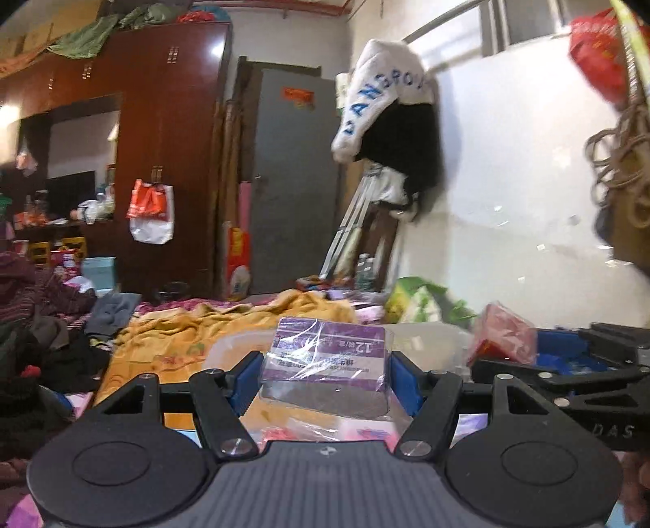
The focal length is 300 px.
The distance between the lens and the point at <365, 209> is 1.745 metres.
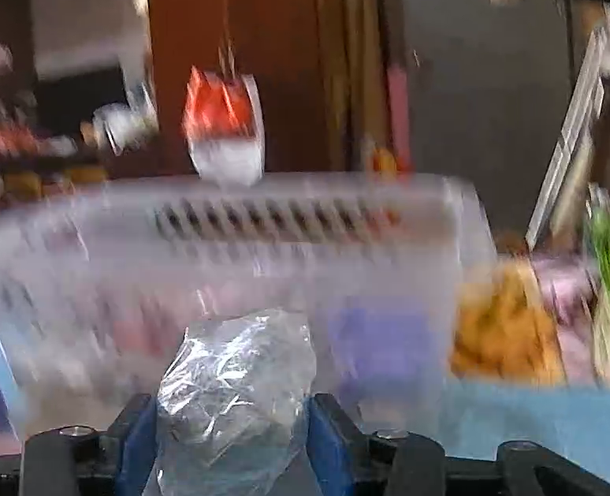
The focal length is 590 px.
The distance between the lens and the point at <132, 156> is 2.641 metres.
